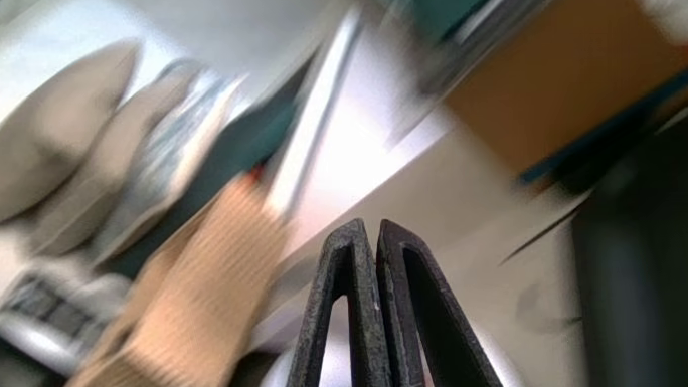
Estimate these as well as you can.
Question: I'm wondering how far the spot at <604, 163> is from the spot at <607, 176>. (in mm) Tell me briefly.
Answer: Approximately 25 mm.

Question: What is the depth value of the spot at <449, 241> (mm)? Answer in a sentence.
Answer: I'd say 671 mm.

Question: I want to know how far the spot at <607, 176> is from the camera. (in mm) Tell me briefly.
Answer: Somewhere near 537 mm.

Question: does the spot at <562, 160> sit further than 400 mm away from the lens
Answer: yes

Question: Distance of the spot at <449, 241> relative to the spot at <596, 76> (mm)? Answer in a sentence.
Answer: My estimate is 222 mm.

Question: Distance of the spot at <573, 288> relative to the spot at <562, 160> (mm)? Tell me briefly.
Answer: About 139 mm, straight-line.

Question: How far does the camera sit from the spot at <596, 76> (mm)? Answer in a sentence.
Answer: That's 523 mm.

Question: Camera distance of the spot at <604, 163> (mm)? Answer in a sentence.
Answer: I'd say 559 mm.

